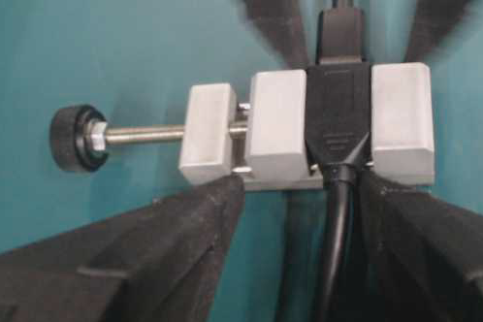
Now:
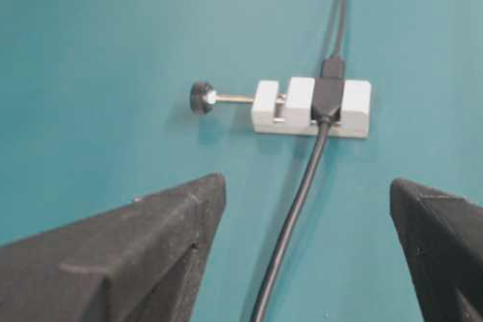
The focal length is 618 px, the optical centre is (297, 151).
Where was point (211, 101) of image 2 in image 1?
[100, 144]
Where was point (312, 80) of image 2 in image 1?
[300, 74]
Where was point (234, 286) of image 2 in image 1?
out of view
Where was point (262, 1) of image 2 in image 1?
out of view
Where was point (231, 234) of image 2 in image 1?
out of view
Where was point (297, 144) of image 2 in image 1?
[288, 213]
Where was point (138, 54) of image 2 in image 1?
out of view
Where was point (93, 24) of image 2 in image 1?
out of view
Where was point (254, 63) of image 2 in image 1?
[186, 23]
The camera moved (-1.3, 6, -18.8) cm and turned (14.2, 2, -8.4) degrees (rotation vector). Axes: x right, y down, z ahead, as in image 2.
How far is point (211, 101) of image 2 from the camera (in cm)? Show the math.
Same point in image 1: (100, 144)
Lens distortion: small
With the camera's turn undone = (100, 144) rotated by (-14.2, -2, 8.4) degrees = (63, 268)
Disparity in y = 268 - 101 = 167 px
Pixels from centre = 268 - 151 = 117 px
Depth = (focal length * move down - pixels from centre * move ahead) / disparity = (618 * 6 - 117 * (-18.8)) / 167 = (3708 - (-2199.6)) / 167 = 5907.6 / 167 = 35.4 cm
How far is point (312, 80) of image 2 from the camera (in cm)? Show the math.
Same point in image 1: (300, 74)
Lens distortion: small
With the camera's turn undone = (300, 74) rotated by (-14.2, -2, 8.4) degrees = (278, 227)
Disparity in y = 227 - 80 = 147 px
Pixels from centre = 227 - 151 = 76 px
Depth = (focal length * move down - pixels from centre * move ahead) / disparity = (618 * 6 - 76 * (-18.8)) / 147 = (3708 - (-1428.8)) / 147 = 5136.8 / 147 = 34.9 cm
